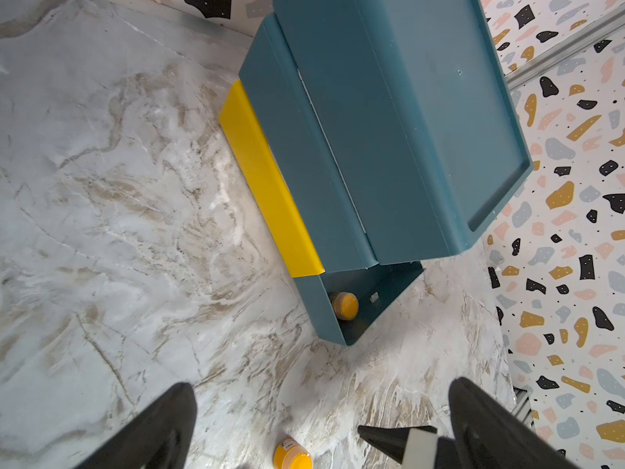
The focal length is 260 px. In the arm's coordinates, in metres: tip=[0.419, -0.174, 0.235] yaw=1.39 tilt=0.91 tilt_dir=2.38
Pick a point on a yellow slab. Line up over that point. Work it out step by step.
Yellow slab: at (238, 119)
Going straight down, the gripper lands at: (198, 344)
Error right in the image ≈ 0.004 m
Error up in the image ≈ 0.211 m
Image right, in the arm's axes = (cos(yaw), sin(yaw)) = (cos(1.39), sin(1.39)) = (0.180, 0.984)
Image up, in the arm's axes = (-sin(yaw), cos(yaw)) = (-0.984, 0.180)
Move = error right × image right + error up × image up = 0.004 × (0.180, 0.984) + 0.211 × (-0.984, 0.180) = (-0.207, 0.042) m
New position = tip + move = (0.419, -0.174) + (-0.207, 0.042) = (0.212, -0.132) m
Distance to move = √((-0.207)² + 0.042²) = 0.211 m
Lined up before the move (within 0.02 m)? 0.211 ≥ 0.02, so no
